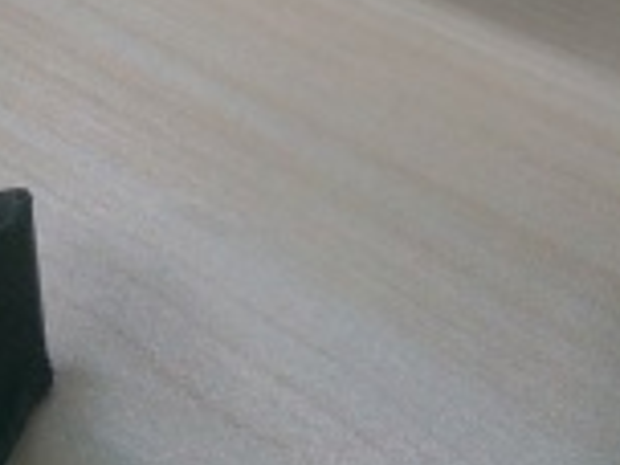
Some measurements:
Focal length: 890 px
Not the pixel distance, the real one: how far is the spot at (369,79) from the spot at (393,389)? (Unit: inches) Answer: 1.9 inches
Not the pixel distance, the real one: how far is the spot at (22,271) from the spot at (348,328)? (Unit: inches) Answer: 1.7 inches
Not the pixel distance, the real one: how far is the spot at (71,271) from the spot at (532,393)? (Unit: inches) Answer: 2.4 inches
